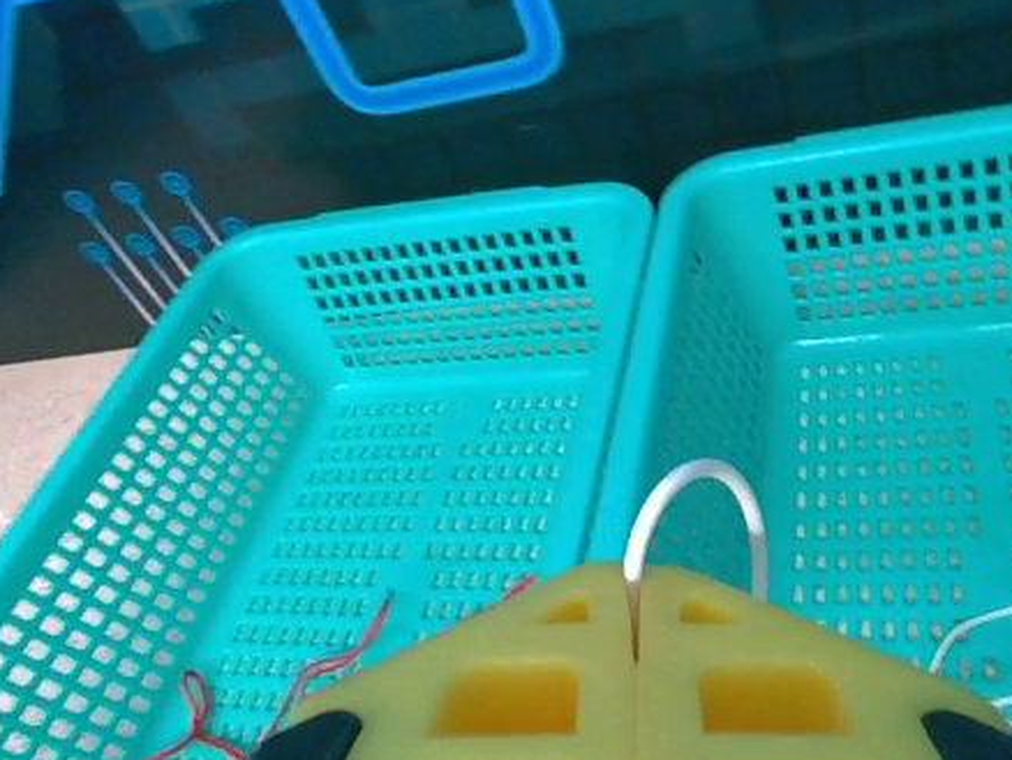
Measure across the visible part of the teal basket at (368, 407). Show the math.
True span ≈ 19.1 cm
Edges: (159, 322), (341, 648)
Apparent span = sqrt((341 - 159)^2 + (648 - 322)^2) = 373 px
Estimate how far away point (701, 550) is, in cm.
35.3
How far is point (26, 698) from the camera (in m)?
0.364
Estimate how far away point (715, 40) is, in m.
0.443
